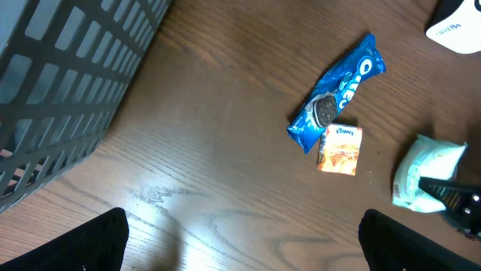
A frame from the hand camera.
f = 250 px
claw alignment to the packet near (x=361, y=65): 17cm right, then 1cm up.
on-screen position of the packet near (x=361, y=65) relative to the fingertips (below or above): Above.
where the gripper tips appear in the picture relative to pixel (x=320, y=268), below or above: Above.
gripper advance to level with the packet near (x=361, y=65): 28cm.
